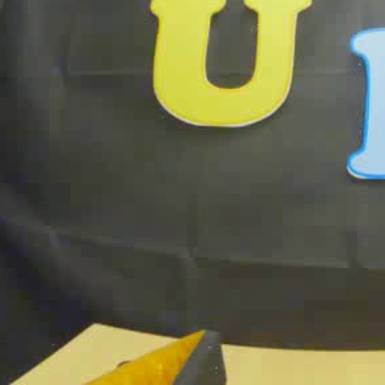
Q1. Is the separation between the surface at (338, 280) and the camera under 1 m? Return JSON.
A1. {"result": true}

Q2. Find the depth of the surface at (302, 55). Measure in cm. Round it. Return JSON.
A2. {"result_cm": 66}

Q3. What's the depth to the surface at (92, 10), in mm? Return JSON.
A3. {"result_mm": 781}

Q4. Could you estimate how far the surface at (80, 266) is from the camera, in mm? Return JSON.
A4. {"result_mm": 828}

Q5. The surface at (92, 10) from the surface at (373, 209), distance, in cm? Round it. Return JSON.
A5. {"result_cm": 69}

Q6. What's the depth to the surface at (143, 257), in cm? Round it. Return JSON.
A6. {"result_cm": 79}

